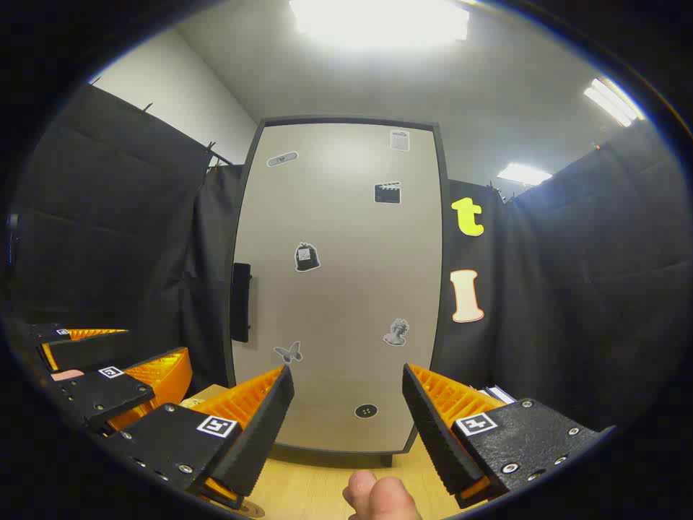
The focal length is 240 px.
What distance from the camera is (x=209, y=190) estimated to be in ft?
3.650

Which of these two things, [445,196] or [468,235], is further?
[468,235]

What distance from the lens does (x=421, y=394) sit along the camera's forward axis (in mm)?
103

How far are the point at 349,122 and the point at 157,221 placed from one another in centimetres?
99.9

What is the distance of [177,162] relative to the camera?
898mm

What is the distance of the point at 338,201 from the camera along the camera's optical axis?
0.374 metres

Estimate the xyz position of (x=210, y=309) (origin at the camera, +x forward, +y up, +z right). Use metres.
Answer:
(0.959, -0.270, -0.665)

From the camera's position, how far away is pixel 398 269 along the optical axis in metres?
0.358

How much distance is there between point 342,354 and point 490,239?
1.086 meters

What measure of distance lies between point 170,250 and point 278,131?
36.17 inches

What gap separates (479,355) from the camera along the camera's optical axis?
33.34 inches

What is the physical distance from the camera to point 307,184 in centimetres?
38.0

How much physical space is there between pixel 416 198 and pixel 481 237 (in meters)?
0.982

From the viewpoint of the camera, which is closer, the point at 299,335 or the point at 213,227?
the point at 299,335

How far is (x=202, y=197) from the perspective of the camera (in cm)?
106.9

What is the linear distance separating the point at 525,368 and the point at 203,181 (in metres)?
1.923

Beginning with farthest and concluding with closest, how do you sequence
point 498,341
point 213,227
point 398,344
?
point 213,227
point 498,341
point 398,344

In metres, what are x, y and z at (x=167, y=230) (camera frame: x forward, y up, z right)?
(0.872, 0.170, -0.883)

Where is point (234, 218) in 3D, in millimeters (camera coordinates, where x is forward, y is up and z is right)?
(376, 86, -202)

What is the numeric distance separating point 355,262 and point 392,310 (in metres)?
0.104

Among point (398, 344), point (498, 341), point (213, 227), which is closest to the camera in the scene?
point (398, 344)

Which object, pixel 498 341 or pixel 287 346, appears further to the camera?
pixel 498 341

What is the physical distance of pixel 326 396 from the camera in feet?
1.104
